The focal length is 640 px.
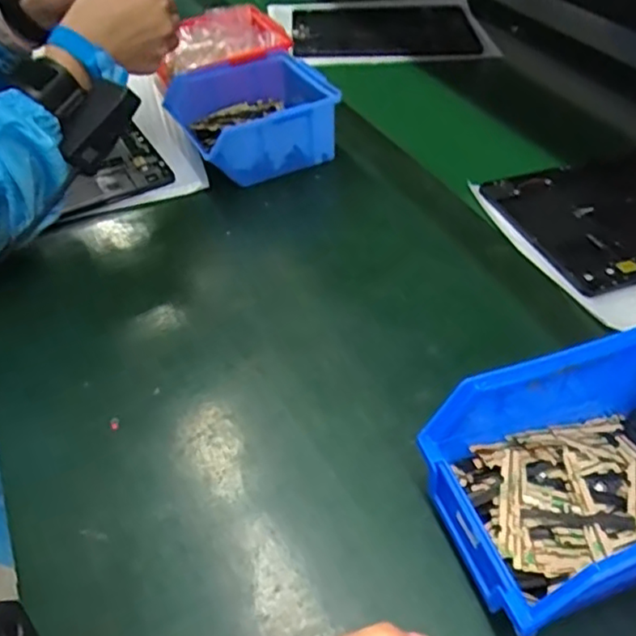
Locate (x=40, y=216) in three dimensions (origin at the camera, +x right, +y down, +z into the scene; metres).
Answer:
(-0.206, -0.075, 0.471)

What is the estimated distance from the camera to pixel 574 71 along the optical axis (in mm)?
876

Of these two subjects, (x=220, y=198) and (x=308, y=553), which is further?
(x=220, y=198)

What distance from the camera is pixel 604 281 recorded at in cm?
47.7

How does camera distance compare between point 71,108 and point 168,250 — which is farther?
point 168,250

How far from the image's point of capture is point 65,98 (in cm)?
46.9

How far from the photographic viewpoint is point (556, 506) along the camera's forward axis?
0.321 m

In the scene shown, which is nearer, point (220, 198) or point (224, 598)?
point (224, 598)

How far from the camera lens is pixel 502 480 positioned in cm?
33.0

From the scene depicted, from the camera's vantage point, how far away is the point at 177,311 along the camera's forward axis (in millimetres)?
477

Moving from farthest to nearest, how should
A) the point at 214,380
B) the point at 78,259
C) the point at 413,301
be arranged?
the point at 78,259 > the point at 413,301 > the point at 214,380

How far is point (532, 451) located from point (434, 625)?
103 millimetres

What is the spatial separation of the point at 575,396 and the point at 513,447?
0.044m

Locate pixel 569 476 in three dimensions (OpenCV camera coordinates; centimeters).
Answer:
(12.9, 8.1, 32.7)

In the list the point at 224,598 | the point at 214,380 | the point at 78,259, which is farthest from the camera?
the point at 78,259

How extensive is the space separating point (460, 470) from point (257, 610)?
0.125 meters

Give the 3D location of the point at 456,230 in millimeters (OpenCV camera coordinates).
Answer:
(114, -72, 524)

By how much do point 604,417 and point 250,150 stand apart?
1.125 ft

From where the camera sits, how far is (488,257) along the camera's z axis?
49.8 cm

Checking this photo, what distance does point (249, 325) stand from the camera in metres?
0.453

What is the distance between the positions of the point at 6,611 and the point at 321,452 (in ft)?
0.611

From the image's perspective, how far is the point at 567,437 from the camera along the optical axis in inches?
13.70

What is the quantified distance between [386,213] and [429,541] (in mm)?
301
